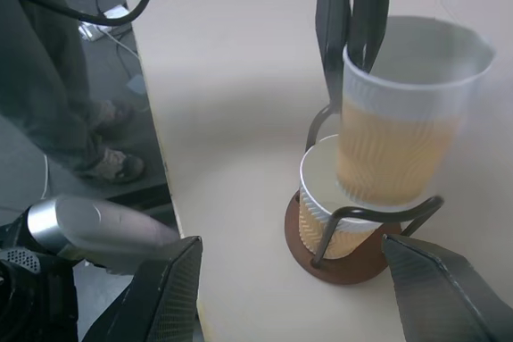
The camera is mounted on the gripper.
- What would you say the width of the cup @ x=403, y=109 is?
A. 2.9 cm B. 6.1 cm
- B. 6.1 cm
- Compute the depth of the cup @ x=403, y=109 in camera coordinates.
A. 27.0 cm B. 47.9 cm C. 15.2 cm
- C. 15.2 cm
